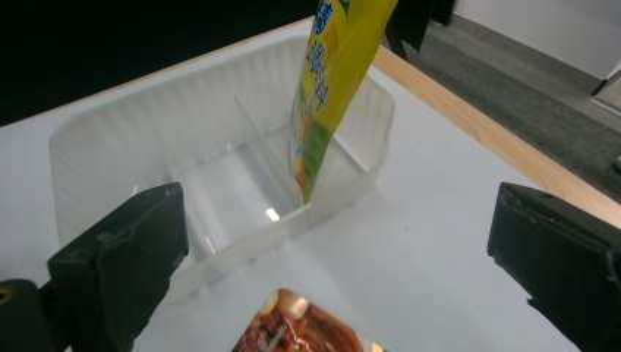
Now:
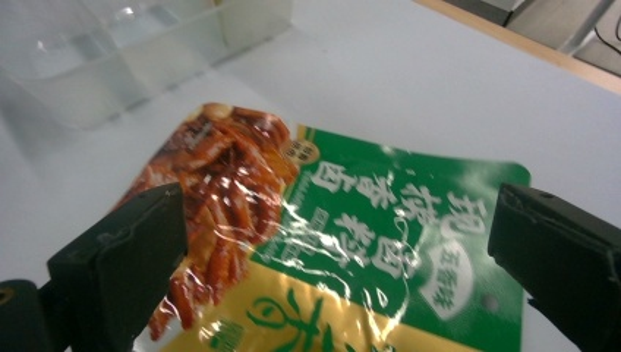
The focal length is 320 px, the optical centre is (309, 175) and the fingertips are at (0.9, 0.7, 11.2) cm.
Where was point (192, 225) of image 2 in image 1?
out of view
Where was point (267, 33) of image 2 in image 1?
[349, 200]
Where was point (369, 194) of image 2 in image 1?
out of view
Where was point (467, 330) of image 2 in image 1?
out of view
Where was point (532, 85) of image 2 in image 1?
out of view
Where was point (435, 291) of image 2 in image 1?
out of view
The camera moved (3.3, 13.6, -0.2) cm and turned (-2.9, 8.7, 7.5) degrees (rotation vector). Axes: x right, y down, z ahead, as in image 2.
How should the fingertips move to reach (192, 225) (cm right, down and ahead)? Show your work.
Same point in image 1: out of view, so can't triangulate
Estimated depth ≈ 17.9 cm
Right of the camera = (x - centre x) × depth / focal length = (192 - 309) × 17.9 / 320 = -6.5 cm
Down from the camera = (y - centre y) × depth / focal length = (225 - 175) × 17.9 / 320 = 2.8 cm
Offset = (right, down, depth) - fingertips = (-6.5, 2.8, 17.9) - (0.9, 0.7, 11.2) = (-7.4, 2.1, 6.7) cm
Is that point where the fingertips would close? no
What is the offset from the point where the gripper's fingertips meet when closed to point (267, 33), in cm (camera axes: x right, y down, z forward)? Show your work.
Same point in image 1: (349, 200)
Lens distortion: small
Corrected for the turn = (349, 200) rotated by (2.9, -8.7, -7.5) degrees = (302, 181)
Disparity in y = 181 - 33 = 148 px
Pixels from centre = 181 - 175 = 6 px
Depth = (focal length × move down - pixels from centre × move ahead) / disparity = (320 × 13.6 - 6 × (-0.2)) / 148 = (4352 - (-1.2)) / 148 = 4353.2 / 148 = 29.4 cm
Right of the camera ≈ -3.9 cm
Down from the camera ≈ -13.2 cm
Offset = (right, down, depth) - fingertips = (-3.9, -13.2, 29.4) - (0.9, 0.7, 11.2) = (-4.8, -13.9, 18.2) cm
Is that point where the fingertips would close? no
